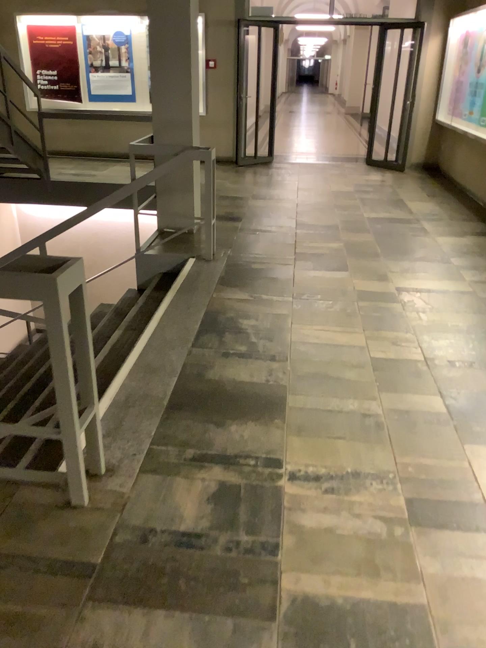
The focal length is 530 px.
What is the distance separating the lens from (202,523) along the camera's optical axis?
189 centimetres

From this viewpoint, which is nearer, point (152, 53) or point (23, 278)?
point (23, 278)

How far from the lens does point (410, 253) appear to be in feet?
15.7

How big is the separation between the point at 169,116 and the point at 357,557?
13.9 feet

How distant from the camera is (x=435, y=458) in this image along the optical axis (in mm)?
2258

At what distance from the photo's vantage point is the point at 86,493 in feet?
6.64

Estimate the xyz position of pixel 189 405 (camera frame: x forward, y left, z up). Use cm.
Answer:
(258, 25, -42)

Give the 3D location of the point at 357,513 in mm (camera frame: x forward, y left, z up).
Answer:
(1959, -421, -721)

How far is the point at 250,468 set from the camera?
2.17m

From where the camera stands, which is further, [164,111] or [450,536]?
[164,111]

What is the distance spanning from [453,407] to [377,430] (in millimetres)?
457

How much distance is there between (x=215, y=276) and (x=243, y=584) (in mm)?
2763

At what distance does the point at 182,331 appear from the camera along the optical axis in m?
3.29

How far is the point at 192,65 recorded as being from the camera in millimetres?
4691

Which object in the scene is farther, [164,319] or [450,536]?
[164,319]

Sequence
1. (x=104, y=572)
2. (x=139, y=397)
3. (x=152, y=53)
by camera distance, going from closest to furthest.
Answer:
1. (x=104, y=572)
2. (x=139, y=397)
3. (x=152, y=53)

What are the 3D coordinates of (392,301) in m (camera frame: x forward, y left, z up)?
(3.78, -1.06, 0.11)

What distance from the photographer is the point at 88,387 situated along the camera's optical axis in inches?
79.1

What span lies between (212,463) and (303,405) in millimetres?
607

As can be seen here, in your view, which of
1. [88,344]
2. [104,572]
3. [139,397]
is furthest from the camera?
[139,397]

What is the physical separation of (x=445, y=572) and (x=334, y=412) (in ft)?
3.03

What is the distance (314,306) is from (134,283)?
172 centimetres

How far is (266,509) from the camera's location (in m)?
1.97
